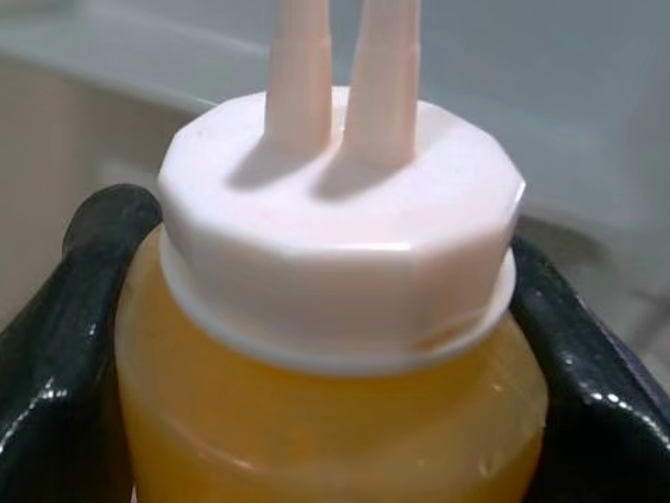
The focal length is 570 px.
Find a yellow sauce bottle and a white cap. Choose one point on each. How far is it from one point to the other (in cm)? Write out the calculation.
Yellow sauce bottle: at (329, 371), depth ≈ 5.4 cm
White cap: at (342, 217), depth ≈ 5.4 cm
Difference across the image ≈ 1.5 cm
Depth difference = 5.4 - 5.4 = 0.0 cm
Total distance = √(difference across the image² + depth difference²) = √(1.5² + 0.0²) = 1.5 cm
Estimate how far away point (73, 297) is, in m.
0.06
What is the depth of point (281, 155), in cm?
6.2
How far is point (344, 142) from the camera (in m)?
0.06
